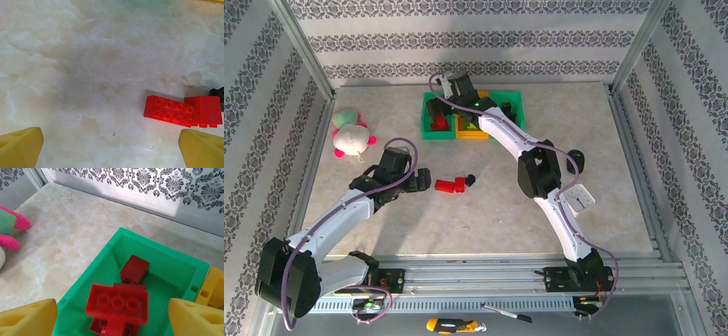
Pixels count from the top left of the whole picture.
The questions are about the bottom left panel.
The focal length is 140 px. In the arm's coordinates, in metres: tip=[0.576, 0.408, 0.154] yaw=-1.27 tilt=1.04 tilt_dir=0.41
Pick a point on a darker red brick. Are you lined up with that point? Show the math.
Darker red brick: at (135, 269)
Where the gripper would land if it went straight down: (125, 320)
Gap right in the image ~ 0.016 m
Gap up in the image ~ 0.072 m
Image right, in the arm's axes = (cos(yaw), sin(yaw)) = (cos(-1.27), sin(-1.27)) = (0.296, -0.955)
Image up, in the arm's axes = (-sin(yaw), cos(yaw)) = (0.955, 0.296)
Move = gap right * image right + gap up * image up = 0.016 * (0.296, -0.955) + 0.072 * (0.955, 0.296) = (0.073, 0.006) m
Goal = tip + move = (0.576, 0.408) + (0.073, 0.006) = (0.649, 0.414) m
Distance to move = sqrt(0.073**2 + 0.006**2) = 0.073 m
Lined up (within 0.02 m)? 0.073 >= 0.02, so no
